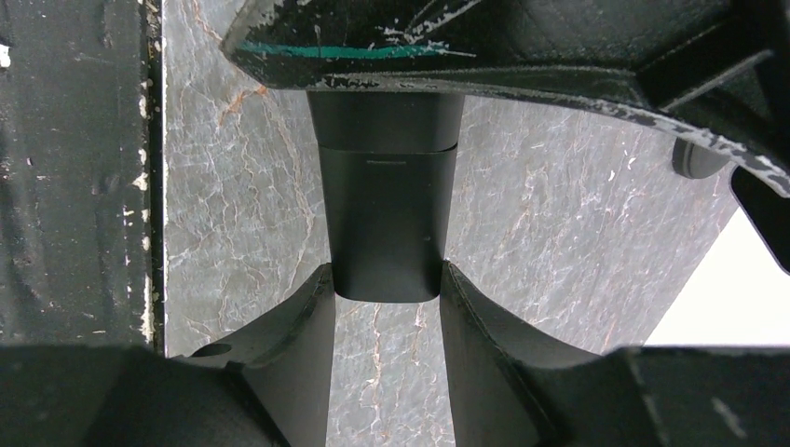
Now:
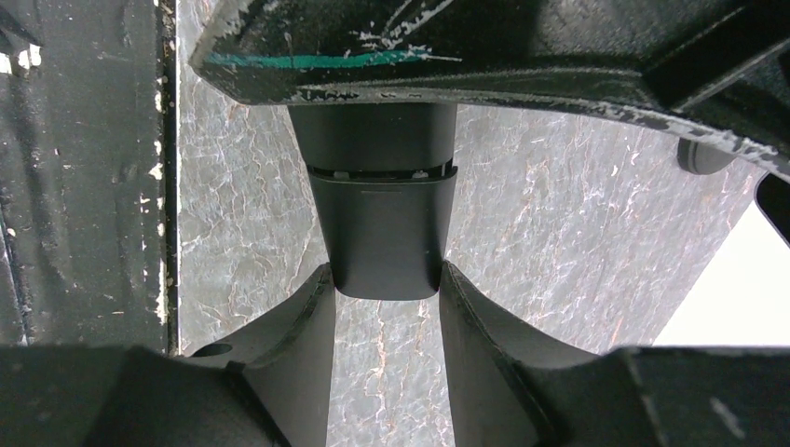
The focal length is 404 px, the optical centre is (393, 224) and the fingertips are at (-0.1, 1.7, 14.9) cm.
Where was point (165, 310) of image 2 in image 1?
[151, 327]
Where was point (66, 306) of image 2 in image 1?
[41, 327]
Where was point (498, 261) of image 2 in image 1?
[496, 268]
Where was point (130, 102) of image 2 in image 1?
[112, 108]
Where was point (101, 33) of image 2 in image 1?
[78, 32]
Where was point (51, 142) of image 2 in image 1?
[23, 151]
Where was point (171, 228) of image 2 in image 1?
[157, 241]
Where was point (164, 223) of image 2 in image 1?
[149, 237]
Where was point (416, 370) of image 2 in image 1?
[412, 379]
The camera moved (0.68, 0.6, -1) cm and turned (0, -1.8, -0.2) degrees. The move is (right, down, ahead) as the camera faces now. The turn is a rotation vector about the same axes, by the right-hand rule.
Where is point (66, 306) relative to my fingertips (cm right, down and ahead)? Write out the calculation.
Same point in image 1: (41, 327)
Lens distortion: small
Without the rotation = (41, 327) rotated by (0, 1.8, 0.2) degrees = (62, 323)
Parallax in y = 323 - 306 = 17 px
Pixels from centre = 323 - 224 = 99 px
Depth = (focal length * move down - pixels from centre * move ahead) / parallax = (404 * 0.6 - 99 * (-1)) / 17 = (242.4 - (-99)) / 17 = 341.4 / 17 = 20.1 cm
Right of the camera ~ -16.5 cm
Down from the camera ~ 4.2 cm
From the fingertips = (right, down, depth) - fingertips = (-16.5, 4.2, 20.1) - (-0.1, 1.7, 14.9) = (-16.4, 2.5, 5.2) cm
If I closed now, would that point be between the fingertips? no
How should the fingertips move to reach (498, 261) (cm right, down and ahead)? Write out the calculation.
Same point in image 1: (496, 268)
Lens distortion: small
Without the rotation = (496, 268) rotated by (0, 1.8, 0.2) degrees = (509, 269)
Parallax in x = 509 - 498 = 11 px
Pixels from centre = 509 - 393 = 116 px
Depth = (focal length * move right - pixels from centre * move ahead) / parallax = (404 * 0.68 - 116 * (-1)) / 11 = (274.72 - (-116)) / 11 = 390.72 / 11 = 35.5 cm
Right of the camera = (x - centre x) * depth / focal length = (498 - 393) * 35.5 / 404 = 9.2 cm
Down from the camera = (y - centre y) * depth / focal length = (261 - 224) * 35.5 / 404 = 3.3 cm
From the fingertips = (right, down, depth) - fingertips = (9.2, 3.3, 35.5) - (-0.1, 1.7, 14.9) = (9.3, 1.6, 20.6) cm
If I closed now, would that point be between the fingertips? no
